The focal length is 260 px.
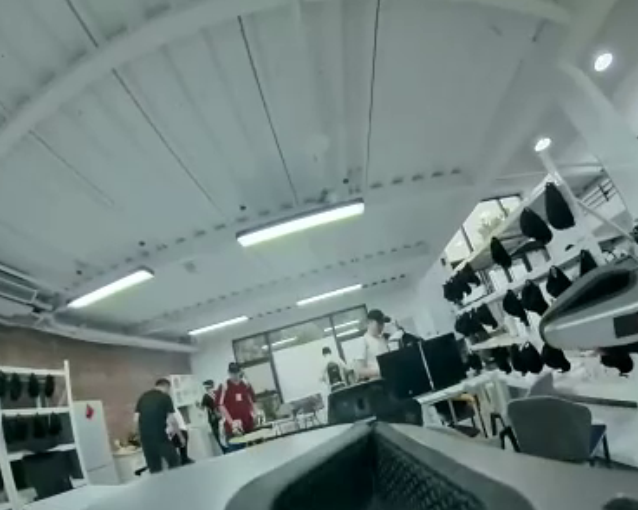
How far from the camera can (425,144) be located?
90.61 inches

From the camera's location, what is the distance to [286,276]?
14.718ft

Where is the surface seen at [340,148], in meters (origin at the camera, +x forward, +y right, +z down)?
(2.212, 0.167, -0.921)

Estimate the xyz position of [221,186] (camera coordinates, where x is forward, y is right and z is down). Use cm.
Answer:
(233.7, -87.8, -61.7)

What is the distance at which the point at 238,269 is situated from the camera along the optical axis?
12.548 ft

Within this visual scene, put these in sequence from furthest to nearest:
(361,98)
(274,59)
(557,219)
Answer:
1. (361,98)
2. (274,59)
3. (557,219)

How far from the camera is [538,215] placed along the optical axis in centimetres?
128.1

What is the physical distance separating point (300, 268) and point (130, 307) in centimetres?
295.9

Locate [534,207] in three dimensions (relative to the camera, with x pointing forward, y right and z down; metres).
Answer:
(1.372, 1.389, -0.361)

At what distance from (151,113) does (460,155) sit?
272.8 centimetres

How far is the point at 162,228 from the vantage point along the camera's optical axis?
261.3 cm

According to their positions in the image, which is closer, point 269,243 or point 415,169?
point 415,169

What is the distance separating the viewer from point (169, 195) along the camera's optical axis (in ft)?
7.386

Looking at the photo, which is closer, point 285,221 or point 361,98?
point 361,98

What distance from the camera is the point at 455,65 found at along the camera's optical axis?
155.1 cm

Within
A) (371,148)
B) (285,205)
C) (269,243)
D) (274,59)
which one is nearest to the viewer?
(274,59)

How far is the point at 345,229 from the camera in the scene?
11.447 ft

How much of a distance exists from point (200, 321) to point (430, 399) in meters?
4.087

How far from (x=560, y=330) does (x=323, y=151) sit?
188.7 cm

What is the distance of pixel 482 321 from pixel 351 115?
7.133 feet

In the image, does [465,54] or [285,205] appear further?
[285,205]

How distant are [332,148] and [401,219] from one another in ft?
5.631

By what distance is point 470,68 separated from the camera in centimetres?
156.9
